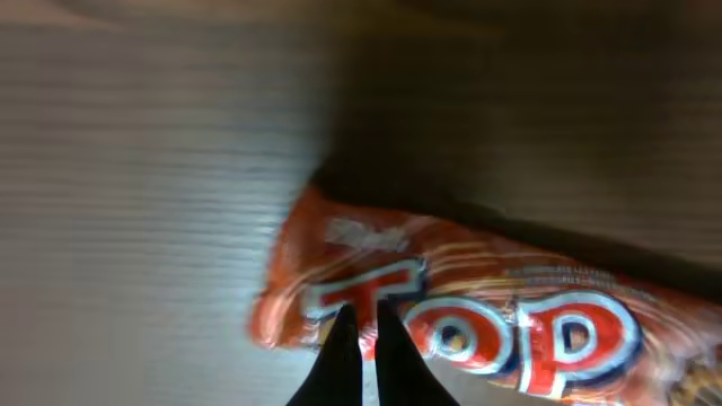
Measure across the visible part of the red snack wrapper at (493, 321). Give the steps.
Actual size ≈ 4.0 cm
Edge pixels: (483, 375), (509, 239)
Size in pixels = √((509 − 483)² + (375 − 239)²) = 138 px
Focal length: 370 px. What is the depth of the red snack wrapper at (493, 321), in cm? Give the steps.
Distance = focal length × actual size ÷ size in pixels = 370 × 4.0 ÷ 138 = 10.7 cm
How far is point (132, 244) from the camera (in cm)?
12.2
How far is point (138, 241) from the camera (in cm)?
12.2
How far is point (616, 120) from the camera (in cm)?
10.2
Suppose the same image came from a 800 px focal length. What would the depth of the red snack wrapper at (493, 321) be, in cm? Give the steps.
Distance = focal length × actual size ÷ size in pixels = 800 × 4.0 ÷ 138 = 23.2 cm
